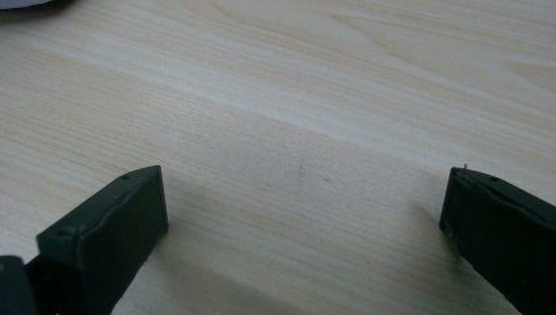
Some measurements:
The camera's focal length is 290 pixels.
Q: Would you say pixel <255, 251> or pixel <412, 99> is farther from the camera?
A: pixel <412, 99>
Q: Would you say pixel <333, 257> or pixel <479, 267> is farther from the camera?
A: pixel <333, 257>
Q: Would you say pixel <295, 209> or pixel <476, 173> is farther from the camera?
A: pixel <295, 209>
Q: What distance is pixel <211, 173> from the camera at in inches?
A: 4.3 in
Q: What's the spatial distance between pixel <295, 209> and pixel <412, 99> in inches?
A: 2.8 in
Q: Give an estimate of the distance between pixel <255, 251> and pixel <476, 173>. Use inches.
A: 2.8 in
